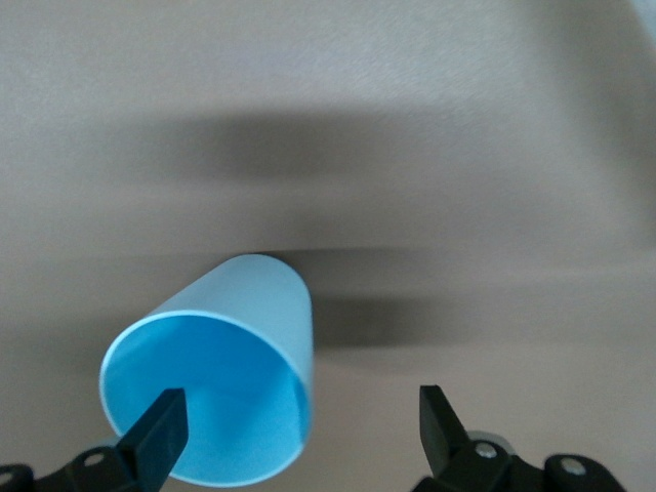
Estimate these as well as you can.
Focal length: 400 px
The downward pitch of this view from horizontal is 70 degrees.
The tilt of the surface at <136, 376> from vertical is 10 degrees.
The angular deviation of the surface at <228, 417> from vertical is 3 degrees.
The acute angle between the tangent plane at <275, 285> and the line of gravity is 7 degrees.
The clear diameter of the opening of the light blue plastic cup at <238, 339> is 7.0 centimetres.
